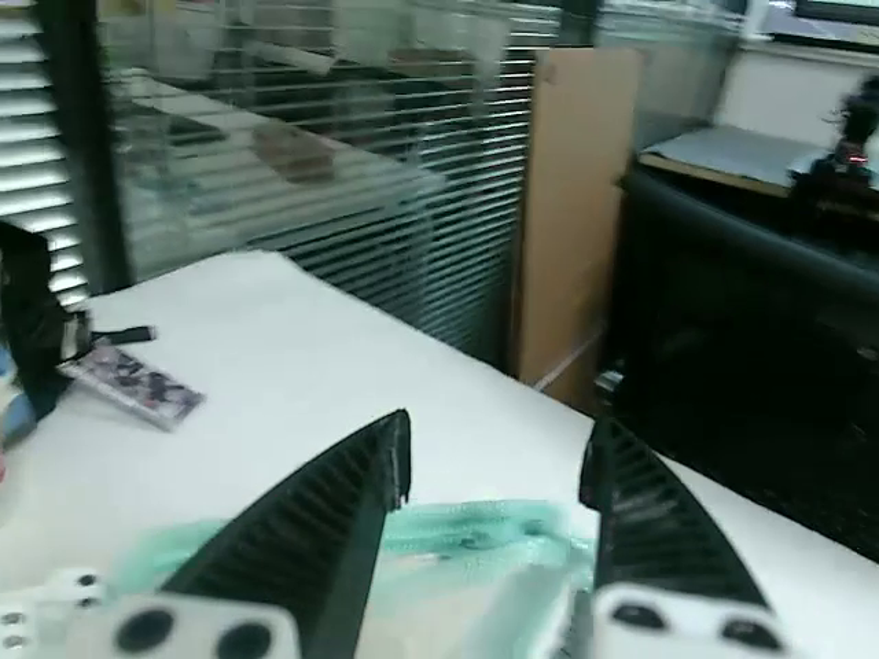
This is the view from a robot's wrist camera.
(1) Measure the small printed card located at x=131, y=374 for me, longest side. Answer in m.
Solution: 0.094 metres
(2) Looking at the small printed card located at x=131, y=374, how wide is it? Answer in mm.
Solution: 43 millimetres
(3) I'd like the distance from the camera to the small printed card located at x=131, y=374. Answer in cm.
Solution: 50.1 centimetres
